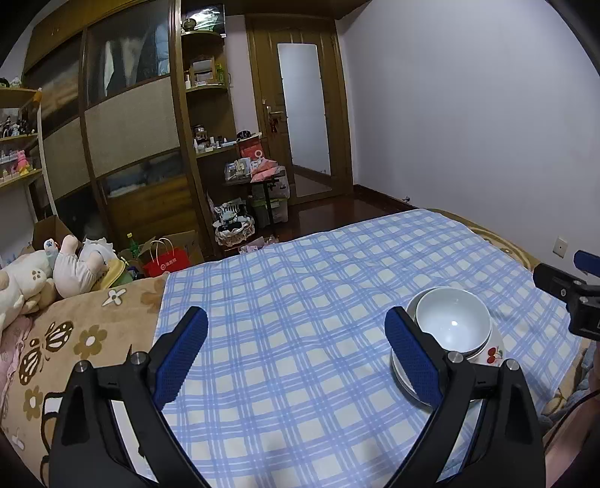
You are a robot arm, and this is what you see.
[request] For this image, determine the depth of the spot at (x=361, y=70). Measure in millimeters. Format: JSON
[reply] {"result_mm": 1666}
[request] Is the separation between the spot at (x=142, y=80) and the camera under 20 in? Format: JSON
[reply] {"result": false}
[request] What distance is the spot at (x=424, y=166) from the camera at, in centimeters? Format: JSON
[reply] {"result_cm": 148.2}
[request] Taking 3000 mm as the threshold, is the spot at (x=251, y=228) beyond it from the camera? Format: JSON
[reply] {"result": false}
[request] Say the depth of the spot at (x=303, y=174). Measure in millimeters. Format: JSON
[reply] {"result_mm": 2233}
